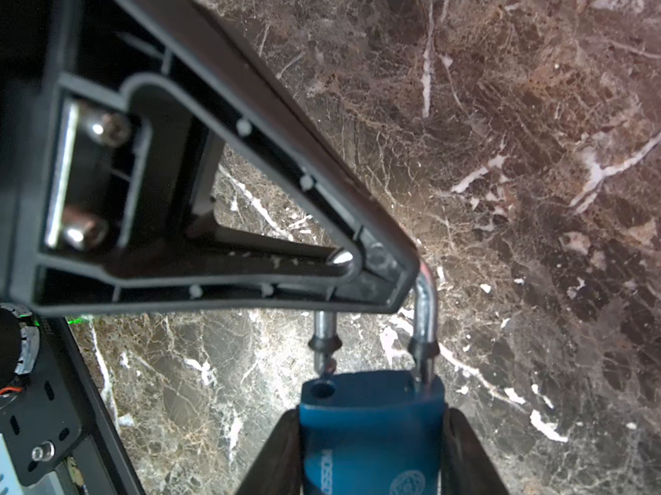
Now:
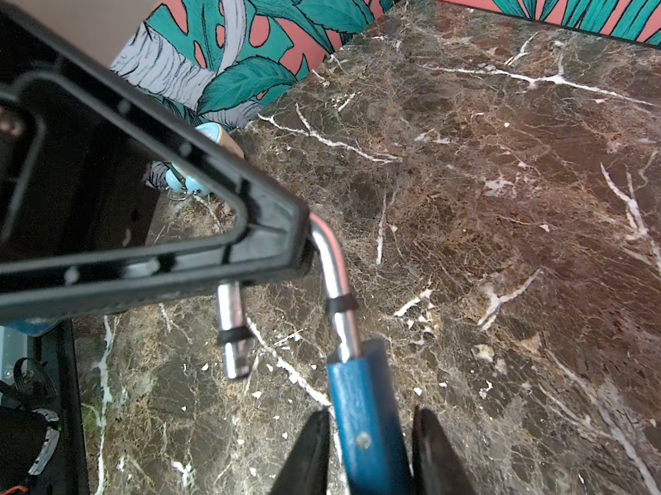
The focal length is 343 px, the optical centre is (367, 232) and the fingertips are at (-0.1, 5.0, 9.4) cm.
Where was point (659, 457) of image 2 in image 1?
out of view
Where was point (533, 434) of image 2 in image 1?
[632, 340]
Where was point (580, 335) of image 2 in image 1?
out of view
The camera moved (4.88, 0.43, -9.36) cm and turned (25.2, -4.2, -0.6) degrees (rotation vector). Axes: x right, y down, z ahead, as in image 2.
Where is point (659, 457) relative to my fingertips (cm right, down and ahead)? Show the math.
Same point in image 1: out of view, so can't triangulate
Depth ≈ 20.8 cm
Right of the camera ≈ 17.8 cm
Down from the camera ≈ 12.8 cm
From the fingertips = (right, down, depth) − fingertips = (17.8, 12.8, 20.8) − (-0.1, 5.0, 9.4) = (17.9, 7.8, 11.4) cm
Between the fingers? no
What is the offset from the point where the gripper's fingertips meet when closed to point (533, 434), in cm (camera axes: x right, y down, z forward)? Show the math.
Same point in image 1: (632, 340)
Lens distortion: small
Corrected for the turn = (632, 340) rotated by (-25.2, 4.2, 0.6) degrees = (767, 572)
Disparity in x = 767 − 533 = 234 px
Pixels from centre = 767 − 367 = 400 px
Depth = (focal length × move right − pixels from centre × move ahead) / disparity = (343 × 4.88 − 400 × (-9.36)) / 234 = (1673.84 − (-3744)) / 234 = 5417.84 / 234 = 23.2 cm
Right of the camera ≈ 11.2 cm
Down from the camera ≈ 12.9 cm
From the fingertips = (right, down, depth) − fingertips = (11.2, 12.9, 23.2) − (-0.1, 5.0, 9.4) = (11.3, 7.9, 13.8) cm
Between the fingers? no
